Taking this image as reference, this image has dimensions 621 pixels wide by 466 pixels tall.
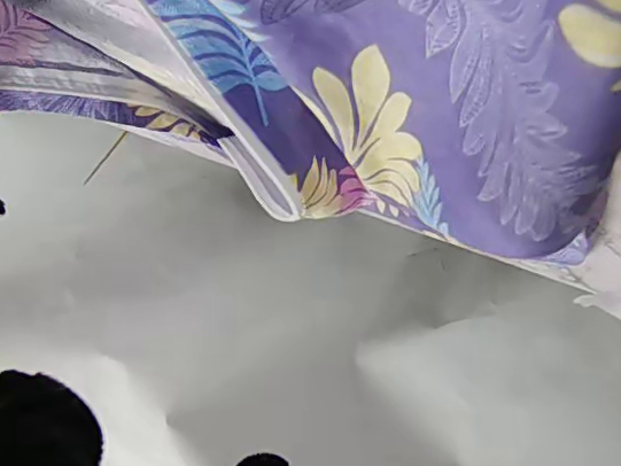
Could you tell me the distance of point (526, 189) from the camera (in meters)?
0.161

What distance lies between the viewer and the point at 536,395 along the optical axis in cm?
65.6

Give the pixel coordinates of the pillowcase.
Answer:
(416, 30)

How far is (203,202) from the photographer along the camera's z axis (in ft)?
2.451

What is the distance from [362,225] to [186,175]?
217mm

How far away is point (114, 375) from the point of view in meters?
0.698

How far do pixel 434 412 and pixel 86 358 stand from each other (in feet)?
1.301

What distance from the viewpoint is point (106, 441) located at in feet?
2.300

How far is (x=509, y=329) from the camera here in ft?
2.217

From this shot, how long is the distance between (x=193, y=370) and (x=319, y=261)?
0.615ft

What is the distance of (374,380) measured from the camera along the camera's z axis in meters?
0.709

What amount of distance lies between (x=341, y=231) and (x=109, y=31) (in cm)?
44.6

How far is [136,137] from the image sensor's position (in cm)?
78.4

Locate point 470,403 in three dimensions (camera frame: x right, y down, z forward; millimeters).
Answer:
(178, 190, 676)

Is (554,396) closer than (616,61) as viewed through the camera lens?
No

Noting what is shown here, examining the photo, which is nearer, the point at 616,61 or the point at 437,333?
the point at 616,61

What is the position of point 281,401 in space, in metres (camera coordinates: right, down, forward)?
(-0.032, 0.191, 0.697)
